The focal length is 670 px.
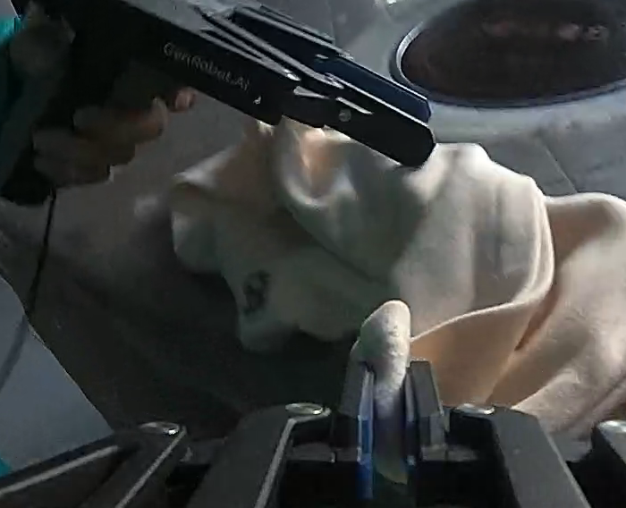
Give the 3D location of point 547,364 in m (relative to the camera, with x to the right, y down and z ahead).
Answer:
(0.061, 0.029, 0.165)

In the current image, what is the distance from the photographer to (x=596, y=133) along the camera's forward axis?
33.5 cm

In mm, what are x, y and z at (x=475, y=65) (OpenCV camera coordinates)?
(115, -135, 454)

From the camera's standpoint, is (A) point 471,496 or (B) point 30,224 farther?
(B) point 30,224

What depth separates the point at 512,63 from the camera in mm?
441

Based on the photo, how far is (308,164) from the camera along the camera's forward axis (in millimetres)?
284

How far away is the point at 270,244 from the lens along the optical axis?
0.296 metres

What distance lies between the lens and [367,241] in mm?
255

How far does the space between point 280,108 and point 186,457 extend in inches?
7.06

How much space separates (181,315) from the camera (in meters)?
0.344

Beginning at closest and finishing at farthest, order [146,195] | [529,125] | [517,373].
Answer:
[517,373]
[529,125]
[146,195]

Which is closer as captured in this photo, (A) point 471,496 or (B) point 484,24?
(A) point 471,496

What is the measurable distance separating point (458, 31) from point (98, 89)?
33.4 centimetres

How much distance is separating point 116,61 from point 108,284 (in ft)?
0.538

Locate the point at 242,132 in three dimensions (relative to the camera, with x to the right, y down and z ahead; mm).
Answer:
(-52, -88, 483)

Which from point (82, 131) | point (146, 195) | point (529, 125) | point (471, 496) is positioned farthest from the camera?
point (146, 195)

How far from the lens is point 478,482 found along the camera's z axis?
8.9 cm

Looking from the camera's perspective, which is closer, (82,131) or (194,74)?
(194,74)

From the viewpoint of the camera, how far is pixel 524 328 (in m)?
0.168

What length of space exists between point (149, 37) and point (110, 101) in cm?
5.9

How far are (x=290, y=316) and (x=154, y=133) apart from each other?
109 mm

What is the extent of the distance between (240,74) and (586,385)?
0.530ft

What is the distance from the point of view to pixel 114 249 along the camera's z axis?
1.373 feet
